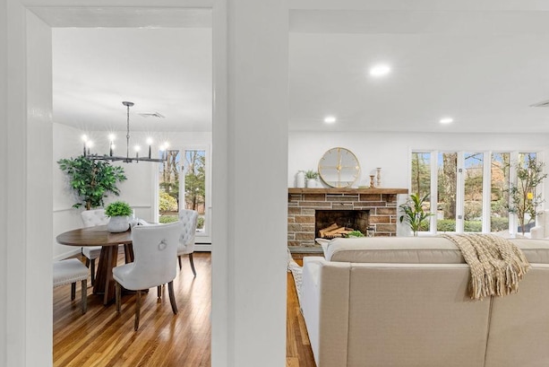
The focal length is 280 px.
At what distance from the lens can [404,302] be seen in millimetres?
1687

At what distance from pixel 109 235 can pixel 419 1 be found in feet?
10.8

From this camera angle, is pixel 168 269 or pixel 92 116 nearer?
pixel 168 269

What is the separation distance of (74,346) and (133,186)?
3.63 meters

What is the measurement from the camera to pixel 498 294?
1.65 meters

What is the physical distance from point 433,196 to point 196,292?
4.81 metres

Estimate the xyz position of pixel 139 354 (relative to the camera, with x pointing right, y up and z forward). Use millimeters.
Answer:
(-1019, -1288, 2045)

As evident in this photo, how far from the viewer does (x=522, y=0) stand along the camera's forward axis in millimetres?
913

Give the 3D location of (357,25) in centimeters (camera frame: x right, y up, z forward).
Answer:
(29, 56, 99)

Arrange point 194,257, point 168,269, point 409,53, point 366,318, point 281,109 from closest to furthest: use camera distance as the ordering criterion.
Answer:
point 281,109
point 366,318
point 409,53
point 168,269
point 194,257

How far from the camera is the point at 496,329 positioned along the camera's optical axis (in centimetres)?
170

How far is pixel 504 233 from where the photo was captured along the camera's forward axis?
5326 millimetres

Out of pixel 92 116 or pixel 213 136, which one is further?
pixel 92 116

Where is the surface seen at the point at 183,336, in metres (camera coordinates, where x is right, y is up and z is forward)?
(-0.77, -1.29, 2.30)

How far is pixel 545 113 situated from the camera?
156 inches

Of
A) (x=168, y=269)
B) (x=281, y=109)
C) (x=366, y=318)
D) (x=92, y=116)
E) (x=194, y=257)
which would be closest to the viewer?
(x=281, y=109)

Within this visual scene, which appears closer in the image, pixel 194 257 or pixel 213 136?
pixel 213 136

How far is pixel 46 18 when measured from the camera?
3.10 feet

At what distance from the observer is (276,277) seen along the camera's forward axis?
3.03 feet

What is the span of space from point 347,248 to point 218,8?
147 cm

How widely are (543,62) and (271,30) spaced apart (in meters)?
2.64

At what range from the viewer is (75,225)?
4.97 metres

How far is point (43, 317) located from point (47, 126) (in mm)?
698
